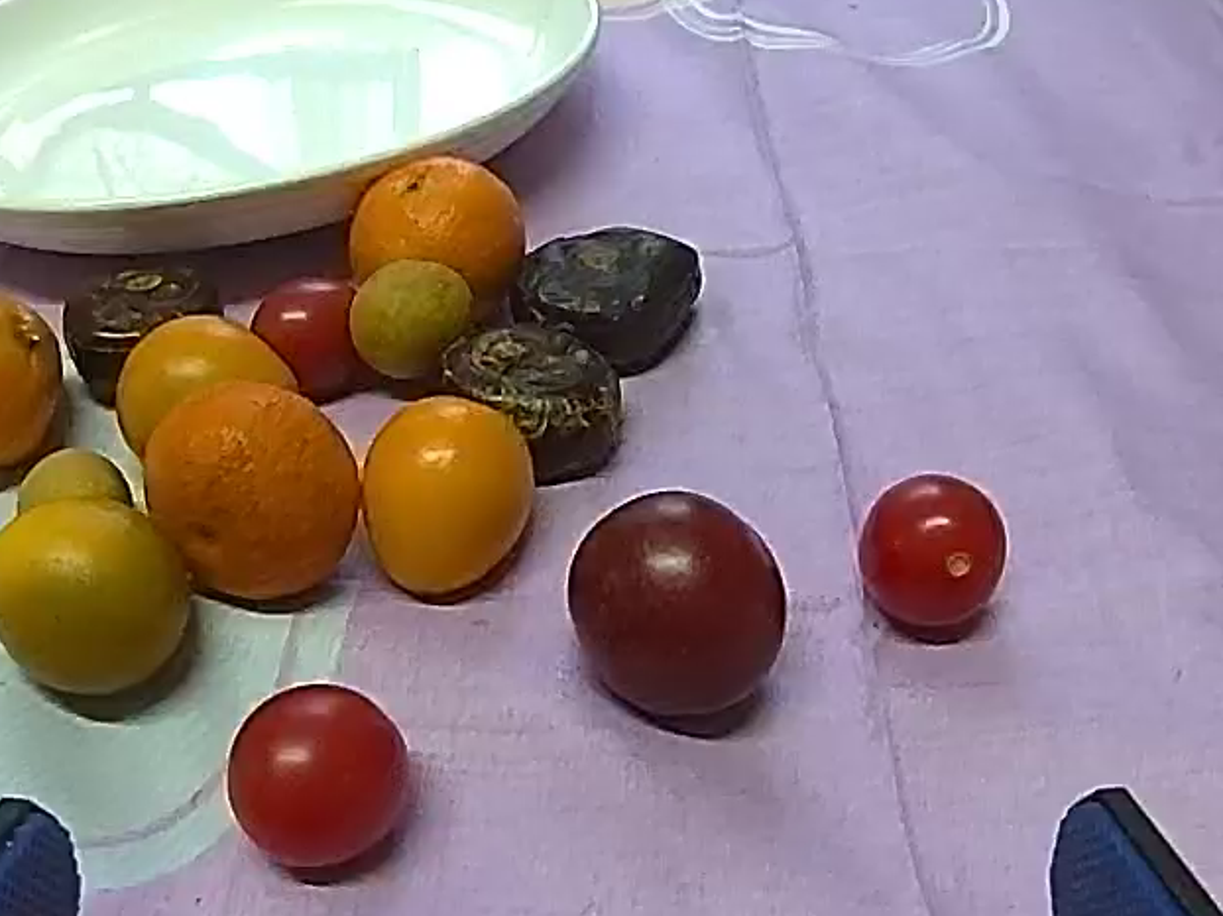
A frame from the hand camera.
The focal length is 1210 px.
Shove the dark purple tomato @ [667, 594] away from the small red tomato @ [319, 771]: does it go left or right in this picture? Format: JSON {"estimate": "right"}
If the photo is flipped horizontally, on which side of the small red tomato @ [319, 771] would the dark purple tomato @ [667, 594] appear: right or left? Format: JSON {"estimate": "left"}
